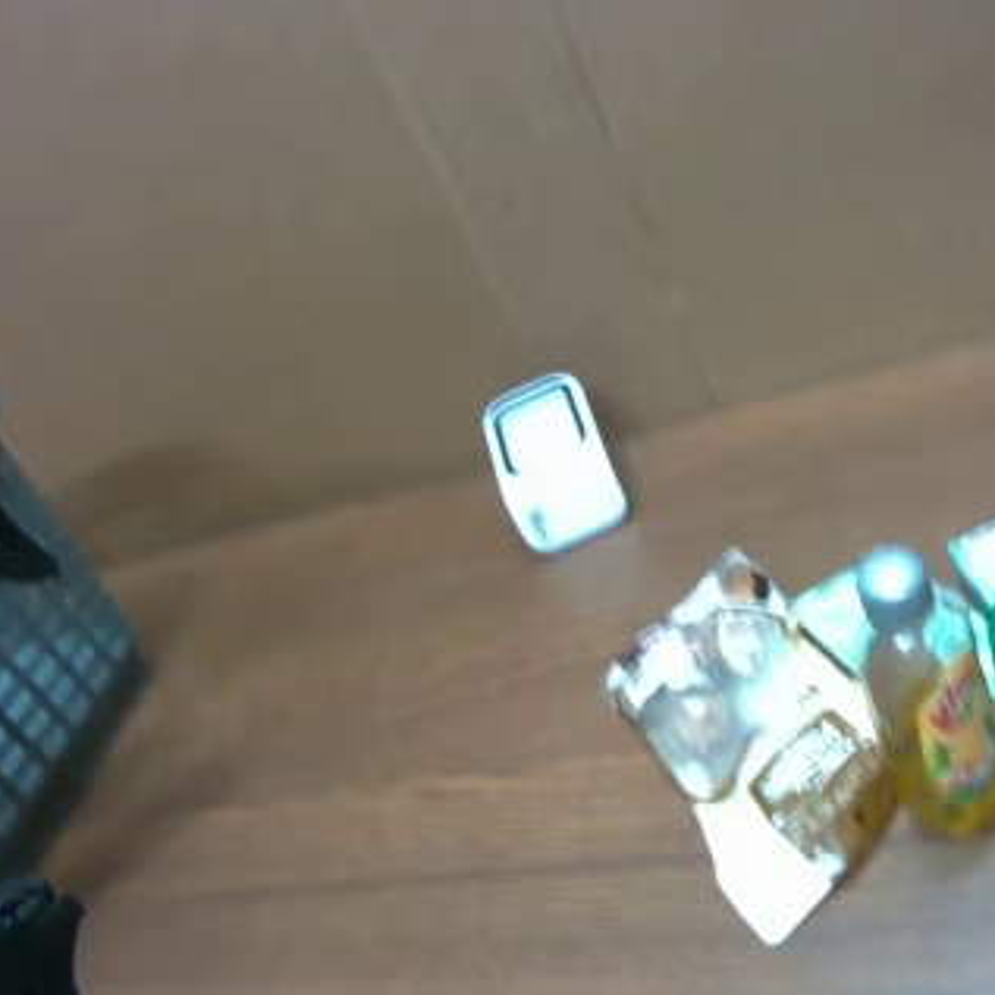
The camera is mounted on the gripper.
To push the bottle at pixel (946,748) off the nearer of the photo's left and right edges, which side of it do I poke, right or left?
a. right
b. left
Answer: b. left
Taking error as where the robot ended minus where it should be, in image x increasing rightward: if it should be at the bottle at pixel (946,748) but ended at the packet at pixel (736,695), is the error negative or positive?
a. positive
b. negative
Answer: b. negative
